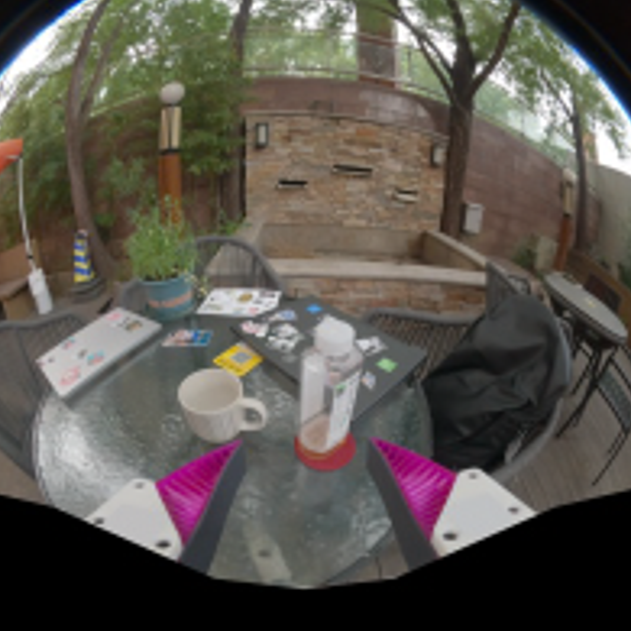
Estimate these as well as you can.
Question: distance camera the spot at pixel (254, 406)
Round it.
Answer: Roughly 1 foot.

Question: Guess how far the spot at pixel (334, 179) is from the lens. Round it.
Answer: Roughly 10 feet.

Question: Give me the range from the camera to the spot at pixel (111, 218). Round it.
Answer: Roughly 9 feet.

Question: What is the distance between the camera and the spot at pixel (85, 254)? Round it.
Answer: Roughly 7 feet.

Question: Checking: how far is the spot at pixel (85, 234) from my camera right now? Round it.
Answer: Roughly 7 feet.

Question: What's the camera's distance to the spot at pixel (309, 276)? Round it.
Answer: Roughly 6 feet.

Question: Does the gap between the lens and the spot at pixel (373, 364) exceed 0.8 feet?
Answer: Yes.

